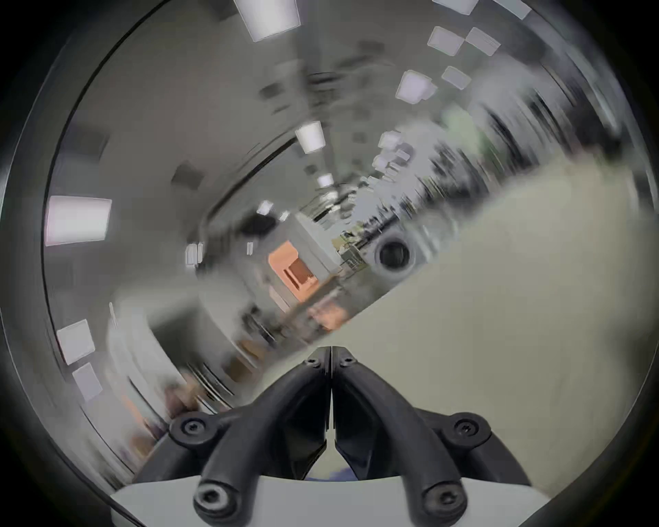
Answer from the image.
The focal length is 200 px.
> Are the camera and the spot at (236, 268) separated by more than 3 meters? (yes/no)
yes
> 2.8 meters — is the spot at (241, 244) closer than that to the camera? (yes/no)
no
> What's the as-the-crow-flies distance from the spot at (236, 268) to the spot at (286, 288)? Reply in plain English.
Approximately 2.04 meters.
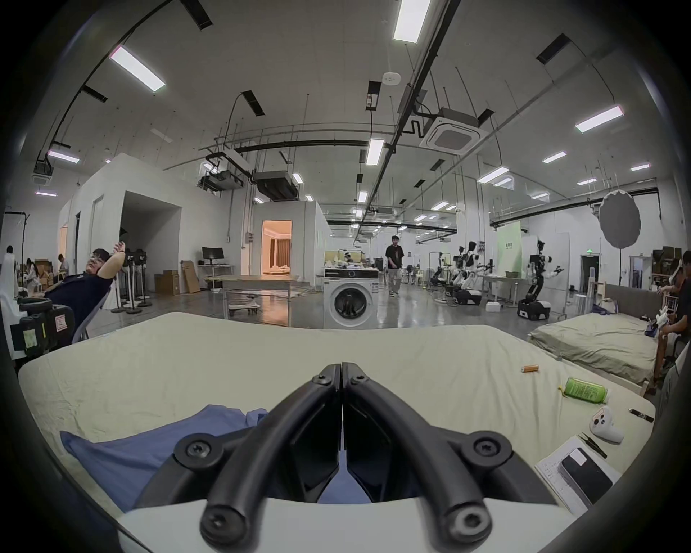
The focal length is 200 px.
> Are the camera and the spot at (430, 237) separated by more than 20 meters? (yes/no)
no
> 3.5 meters — is the spot at (343, 189) closer than that to the camera? (yes/no)
no
> What's the as-the-crow-flies distance from the spot at (391, 173) to the spot at (183, 170)? Reply in plain English.
Approximately 9.06 meters.
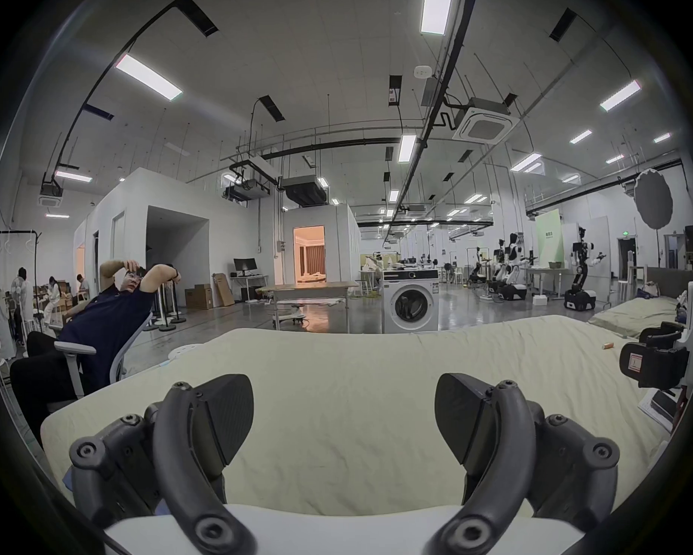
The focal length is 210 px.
> Are the camera and the spot at (289, 362) separated by more than 0.9 meters? (yes/no)
no
> 1.2 meters — is the spot at (491, 119) closer than that to the camera? (yes/no)
no
> What's the as-the-crow-flies distance from the spot at (289, 362) to the spot at (254, 274)? Reply in plain English.
Approximately 6.26 meters.
